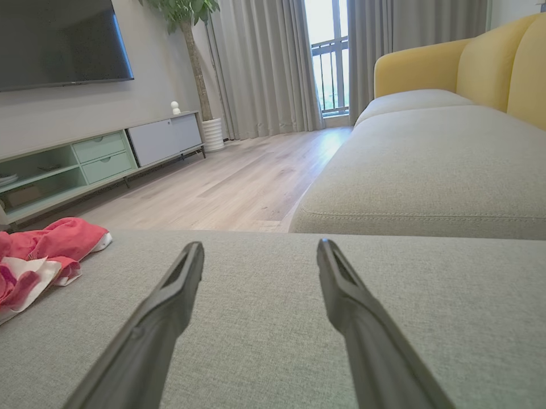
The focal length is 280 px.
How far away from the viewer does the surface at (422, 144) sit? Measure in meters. 0.687 meters.
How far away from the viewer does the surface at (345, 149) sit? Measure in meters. 0.836 meters.
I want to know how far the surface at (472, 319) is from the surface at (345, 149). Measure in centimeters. 69.8 centimeters.
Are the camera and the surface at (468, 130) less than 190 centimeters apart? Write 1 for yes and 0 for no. 1
